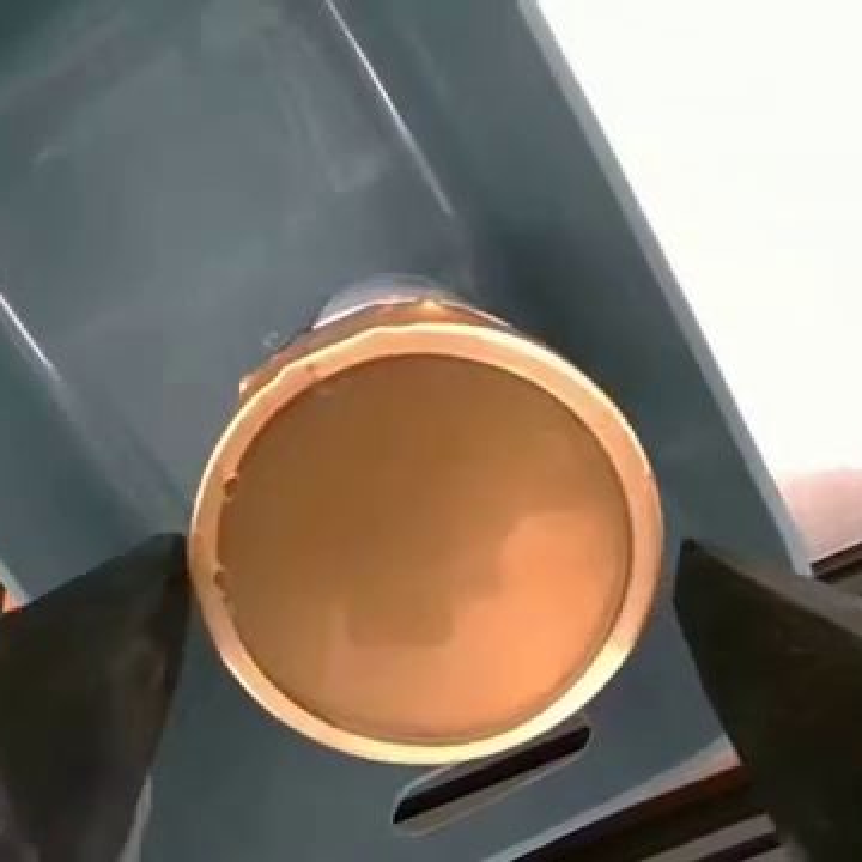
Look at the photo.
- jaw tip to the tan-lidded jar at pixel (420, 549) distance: 1.0 cm
